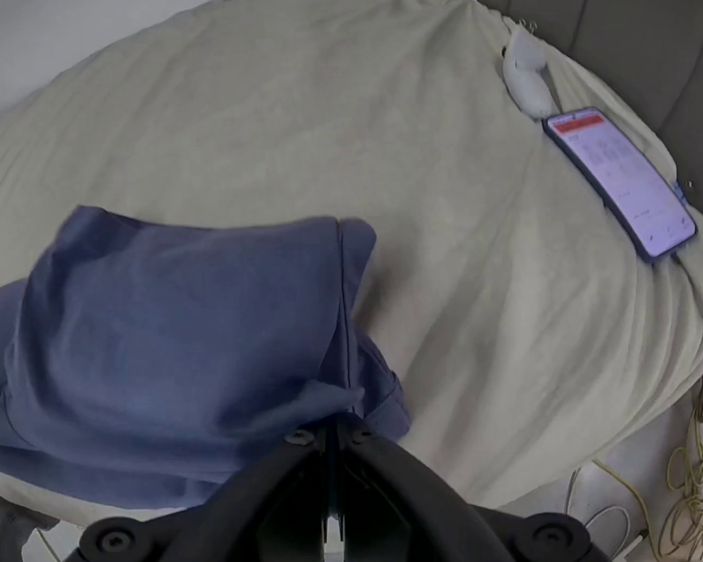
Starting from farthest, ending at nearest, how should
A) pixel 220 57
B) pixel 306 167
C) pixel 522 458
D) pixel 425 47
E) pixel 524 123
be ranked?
pixel 220 57, pixel 425 47, pixel 524 123, pixel 306 167, pixel 522 458

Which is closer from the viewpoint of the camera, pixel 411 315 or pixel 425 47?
pixel 411 315

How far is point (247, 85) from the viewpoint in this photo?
0.830 ft

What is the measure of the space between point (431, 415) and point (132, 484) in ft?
0.53

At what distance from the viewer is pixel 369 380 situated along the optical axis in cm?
12.5

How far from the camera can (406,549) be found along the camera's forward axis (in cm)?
5.2

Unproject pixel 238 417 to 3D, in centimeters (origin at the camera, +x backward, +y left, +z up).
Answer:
(-10.9, 4.5, -5.5)

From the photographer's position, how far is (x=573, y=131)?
0.21 m

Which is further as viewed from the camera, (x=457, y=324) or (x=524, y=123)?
(x=524, y=123)

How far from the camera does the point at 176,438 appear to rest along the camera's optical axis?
0.11 m

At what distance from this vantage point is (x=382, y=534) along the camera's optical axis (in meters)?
0.06

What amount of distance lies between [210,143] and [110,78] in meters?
0.39

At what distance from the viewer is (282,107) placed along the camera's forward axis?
0.23 m

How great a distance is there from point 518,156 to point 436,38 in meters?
0.22

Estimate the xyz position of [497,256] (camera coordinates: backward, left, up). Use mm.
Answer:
(-156, -81, 14)

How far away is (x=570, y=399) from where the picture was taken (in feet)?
0.40

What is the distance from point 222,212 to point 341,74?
183mm

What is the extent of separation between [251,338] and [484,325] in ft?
0.35

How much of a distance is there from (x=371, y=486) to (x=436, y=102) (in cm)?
26.7

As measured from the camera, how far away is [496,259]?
0.508ft

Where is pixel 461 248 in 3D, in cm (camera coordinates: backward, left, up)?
(-15.8, -6.0, 1.7)

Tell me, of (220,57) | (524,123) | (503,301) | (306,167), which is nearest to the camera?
(503,301)

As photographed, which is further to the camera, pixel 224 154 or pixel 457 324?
pixel 224 154
